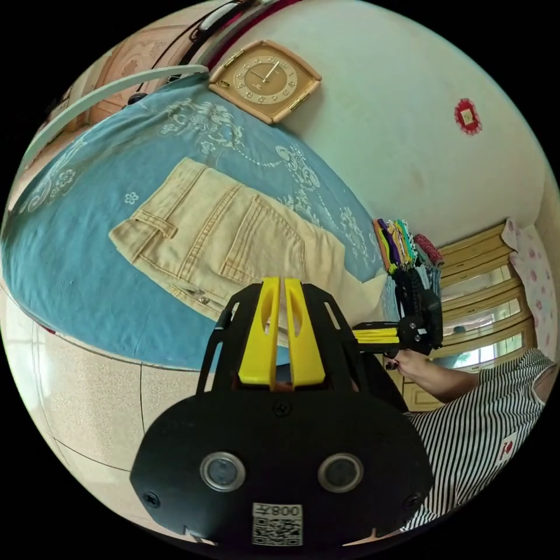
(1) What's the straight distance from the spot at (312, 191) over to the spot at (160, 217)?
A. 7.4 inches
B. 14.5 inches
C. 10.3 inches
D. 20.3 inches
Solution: D
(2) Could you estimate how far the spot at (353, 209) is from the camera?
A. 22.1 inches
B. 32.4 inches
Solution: B
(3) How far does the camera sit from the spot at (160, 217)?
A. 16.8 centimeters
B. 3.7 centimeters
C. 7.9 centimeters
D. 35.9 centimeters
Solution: A
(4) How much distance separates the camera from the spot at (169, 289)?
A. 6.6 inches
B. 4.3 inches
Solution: A
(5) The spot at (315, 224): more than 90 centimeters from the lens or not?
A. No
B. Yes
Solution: A
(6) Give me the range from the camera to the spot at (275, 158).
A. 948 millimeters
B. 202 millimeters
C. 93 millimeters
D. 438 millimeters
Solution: D
